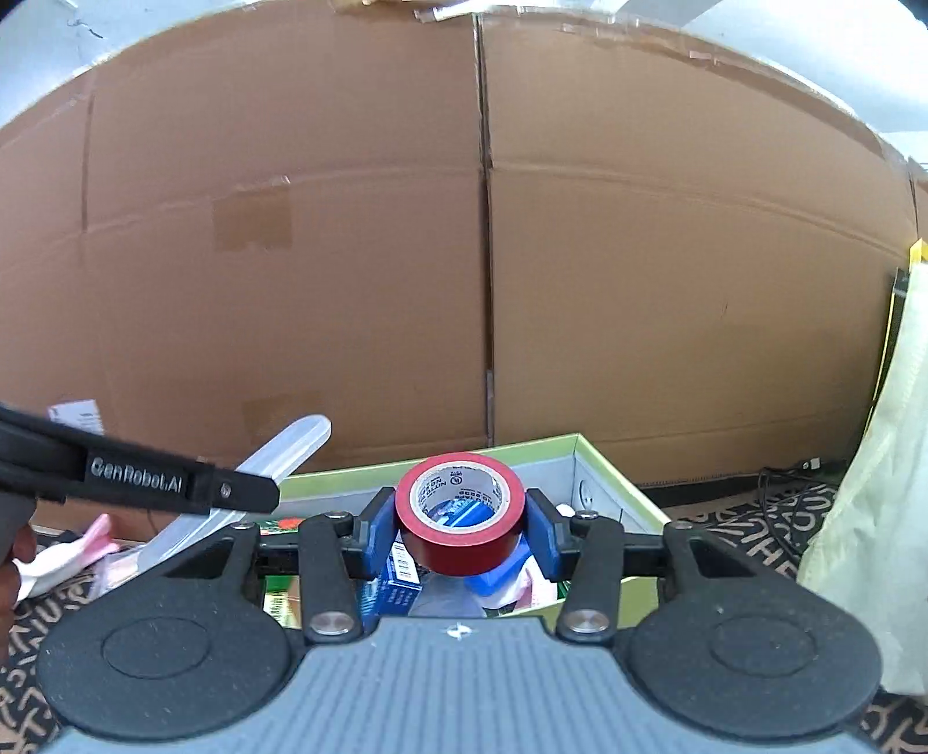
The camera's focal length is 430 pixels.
The red tape roll at (468, 551) has a width of 3.7 cm.
